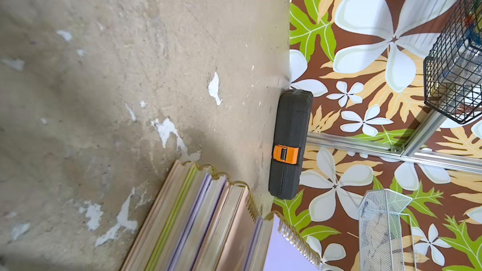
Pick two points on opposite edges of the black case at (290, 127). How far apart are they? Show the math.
Actual span ≈ 24.5 cm
Edges: (279, 198), (297, 89)
Span in the image = sqrt((297 - 279)^2 + (198 - 89)^2) = 110 px
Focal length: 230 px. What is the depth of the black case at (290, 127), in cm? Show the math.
Distance = focal length * actual span / span in the image = 230 * 24.5 / 110 = 51.2 cm
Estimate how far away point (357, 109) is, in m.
0.678
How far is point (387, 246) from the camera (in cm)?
64.6
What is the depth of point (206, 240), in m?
0.134
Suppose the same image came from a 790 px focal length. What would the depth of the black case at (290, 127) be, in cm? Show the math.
Distance = focal length * actual span / span in the image = 790 * 24.5 / 110 = 176.0 cm
